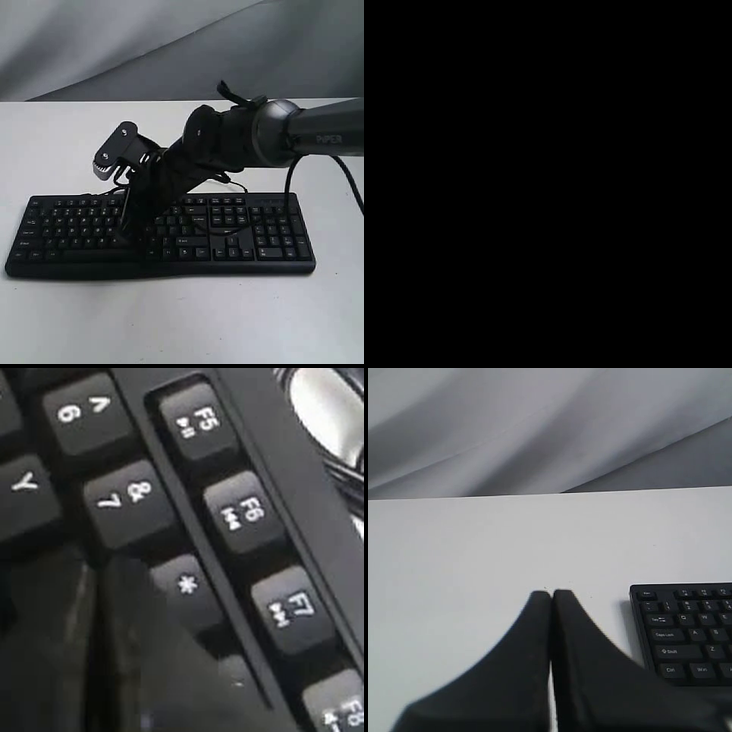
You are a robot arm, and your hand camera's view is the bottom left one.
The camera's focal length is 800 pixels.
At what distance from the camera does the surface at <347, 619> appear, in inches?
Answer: ~6.0 in
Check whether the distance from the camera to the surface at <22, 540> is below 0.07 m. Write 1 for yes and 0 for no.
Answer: 0
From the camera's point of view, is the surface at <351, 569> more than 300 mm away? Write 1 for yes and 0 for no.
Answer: 0
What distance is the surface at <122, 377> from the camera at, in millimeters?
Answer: ~153 mm
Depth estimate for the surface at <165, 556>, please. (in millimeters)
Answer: ~148 mm
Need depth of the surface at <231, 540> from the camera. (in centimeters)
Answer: ~14.7 cm
